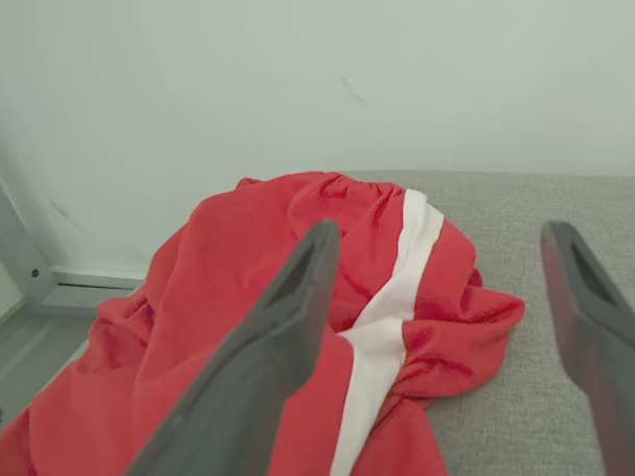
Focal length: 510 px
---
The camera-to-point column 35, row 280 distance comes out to 31.6 in.
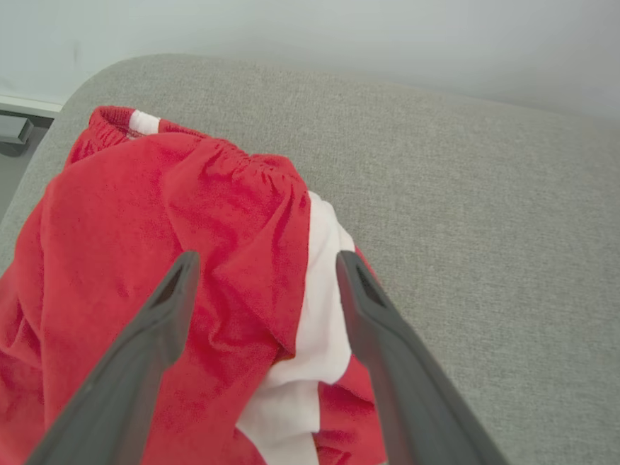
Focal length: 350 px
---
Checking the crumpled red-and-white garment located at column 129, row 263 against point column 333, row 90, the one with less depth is the crumpled red-and-white garment located at column 129, row 263.
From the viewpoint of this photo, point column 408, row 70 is 15.6 in away.
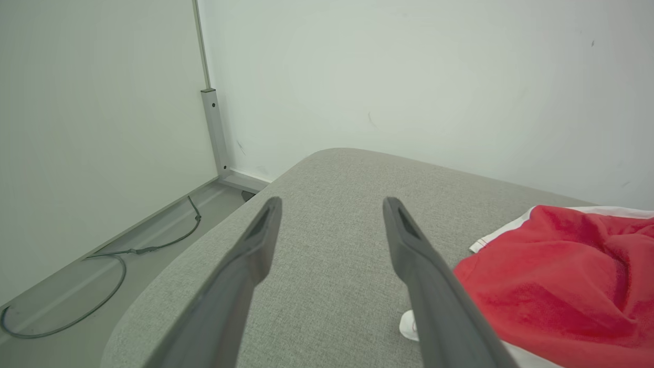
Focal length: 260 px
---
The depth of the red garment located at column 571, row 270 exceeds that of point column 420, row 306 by 4.5 in.
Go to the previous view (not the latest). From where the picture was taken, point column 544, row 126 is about 10.5 in away.
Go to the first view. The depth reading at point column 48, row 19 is 23.8 in.
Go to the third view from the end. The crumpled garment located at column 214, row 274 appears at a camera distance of 11.2 in.
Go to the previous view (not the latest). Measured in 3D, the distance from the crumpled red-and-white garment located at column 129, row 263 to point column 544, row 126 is 11.4 in.
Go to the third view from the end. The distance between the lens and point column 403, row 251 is 9.4 in.
